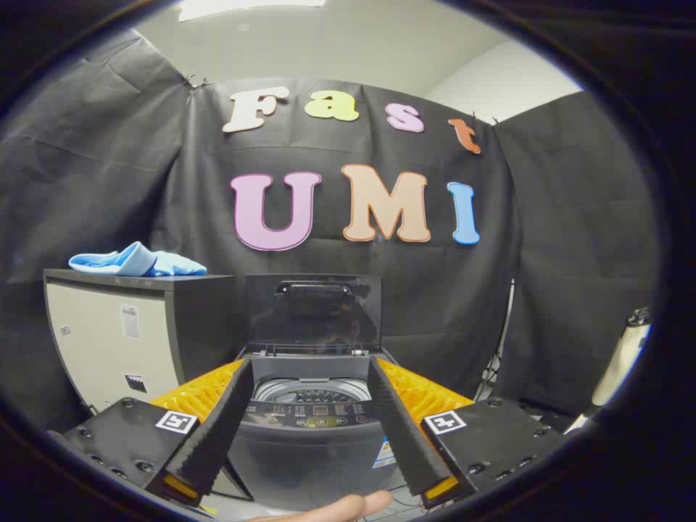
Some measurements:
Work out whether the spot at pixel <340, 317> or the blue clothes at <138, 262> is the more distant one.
The spot at pixel <340, 317>.
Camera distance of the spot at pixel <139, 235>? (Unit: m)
Around 0.572 metres.
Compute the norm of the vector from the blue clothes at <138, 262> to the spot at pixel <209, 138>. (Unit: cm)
Around 72.5 centimetres.
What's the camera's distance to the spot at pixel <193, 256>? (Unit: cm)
Around 67.1 centimetres.
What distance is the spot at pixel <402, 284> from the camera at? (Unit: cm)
Around 80.4 centimetres.
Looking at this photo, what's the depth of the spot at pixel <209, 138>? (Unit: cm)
Around 67.3 centimetres.
